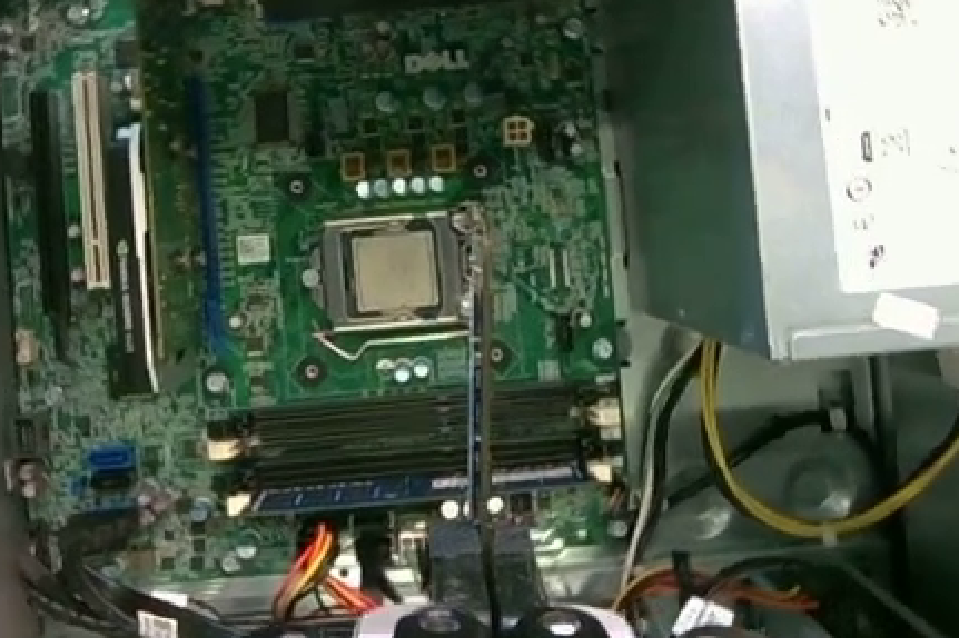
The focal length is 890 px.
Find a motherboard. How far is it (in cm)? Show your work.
Pixel: (243, 192)
Opposite edges: (11, 265), (611, 243)
Apparent size = sqrt((611 - 11)^2 + (265 - 243)^2) = 600 px
True size: about 24.4 cm
Distance = focal length * true size / apparent size = 890 * 24.4 / 600 = 36.2 cm
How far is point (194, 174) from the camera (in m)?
0.339
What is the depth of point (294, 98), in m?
0.361
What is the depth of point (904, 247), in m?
0.219
